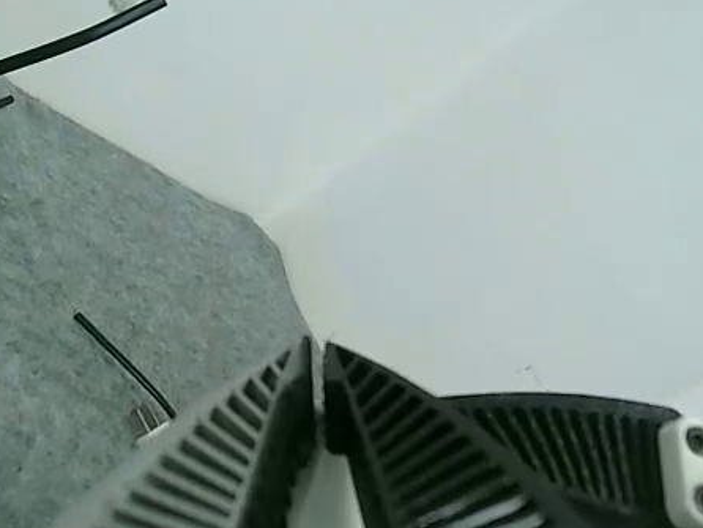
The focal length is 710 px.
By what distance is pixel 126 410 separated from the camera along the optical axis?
410 mm

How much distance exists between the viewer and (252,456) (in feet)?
0.328

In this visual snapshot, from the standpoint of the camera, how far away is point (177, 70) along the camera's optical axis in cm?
59.8

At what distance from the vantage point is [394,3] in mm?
654

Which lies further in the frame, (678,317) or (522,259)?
(522,259)

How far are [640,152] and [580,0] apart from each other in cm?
17.2

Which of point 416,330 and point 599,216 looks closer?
point 599,216

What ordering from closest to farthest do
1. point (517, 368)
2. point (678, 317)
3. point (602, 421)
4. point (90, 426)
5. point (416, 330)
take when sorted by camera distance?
point (602, 421) → point (90, 426) → point (678, 317) → point (517, 368) → point (416, 330)

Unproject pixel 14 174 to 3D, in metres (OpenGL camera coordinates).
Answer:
(-0.212, 0.057, -0.459)

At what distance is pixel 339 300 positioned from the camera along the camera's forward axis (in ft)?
2.555

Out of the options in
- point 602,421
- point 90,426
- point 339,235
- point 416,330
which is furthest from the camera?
point 339,235

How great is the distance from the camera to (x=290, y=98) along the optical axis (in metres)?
0.694

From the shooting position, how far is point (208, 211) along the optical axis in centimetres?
70.9

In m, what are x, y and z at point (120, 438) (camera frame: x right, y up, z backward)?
(-0.123, -0.093, -0.391)

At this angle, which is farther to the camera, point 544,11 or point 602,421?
point 544,11

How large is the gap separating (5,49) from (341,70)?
30.1cm

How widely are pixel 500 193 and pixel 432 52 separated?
0.548 ft

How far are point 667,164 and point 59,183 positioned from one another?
1.704 feet

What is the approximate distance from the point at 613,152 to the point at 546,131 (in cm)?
7.0

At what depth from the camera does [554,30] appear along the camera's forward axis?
71.5cm

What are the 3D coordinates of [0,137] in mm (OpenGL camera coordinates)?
(-227, 82, -470)

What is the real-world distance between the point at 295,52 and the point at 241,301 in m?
0.231

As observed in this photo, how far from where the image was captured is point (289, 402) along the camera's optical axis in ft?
0.379
